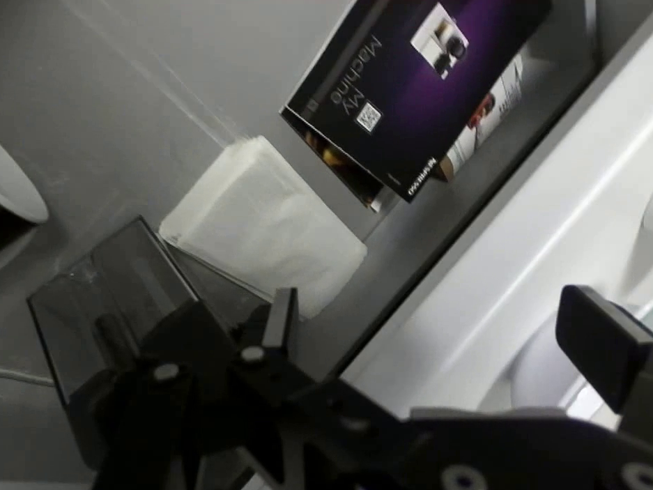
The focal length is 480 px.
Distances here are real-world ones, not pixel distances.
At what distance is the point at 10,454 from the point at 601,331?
0.336 m

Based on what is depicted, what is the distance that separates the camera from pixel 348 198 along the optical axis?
437 millimetres

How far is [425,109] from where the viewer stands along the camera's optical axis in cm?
39.2

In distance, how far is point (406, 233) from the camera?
1.576ft

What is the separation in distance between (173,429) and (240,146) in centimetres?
26.8

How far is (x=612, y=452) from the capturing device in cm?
7.6

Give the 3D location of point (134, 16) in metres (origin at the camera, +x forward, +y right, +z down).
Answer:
(0.258, -0.103, -0.123)

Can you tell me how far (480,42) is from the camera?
389 millimetres

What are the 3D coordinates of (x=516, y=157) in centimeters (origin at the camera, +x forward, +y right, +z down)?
(45.3, 18.2, -8.3)

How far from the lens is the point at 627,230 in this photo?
33.3cm

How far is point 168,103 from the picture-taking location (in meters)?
0.294

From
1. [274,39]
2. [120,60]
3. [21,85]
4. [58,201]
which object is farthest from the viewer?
[274,39]

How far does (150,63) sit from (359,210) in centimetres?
23.4

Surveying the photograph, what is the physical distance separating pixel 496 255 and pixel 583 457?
200 mm

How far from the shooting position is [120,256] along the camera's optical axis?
0.301 meters

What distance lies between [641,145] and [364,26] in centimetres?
19.6

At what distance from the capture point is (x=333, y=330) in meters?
0.471

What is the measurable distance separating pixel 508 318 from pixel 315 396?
212 millimetres

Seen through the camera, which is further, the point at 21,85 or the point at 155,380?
the point at 21,85

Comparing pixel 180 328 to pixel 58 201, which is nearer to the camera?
pixel 180 328

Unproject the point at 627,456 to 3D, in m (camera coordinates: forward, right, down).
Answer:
(0.075, 0.047, 0.033)

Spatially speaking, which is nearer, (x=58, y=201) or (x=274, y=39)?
(x=58, y=201)

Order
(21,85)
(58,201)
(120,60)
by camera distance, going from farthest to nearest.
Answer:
(58,201)
(120,60)
(21,85)
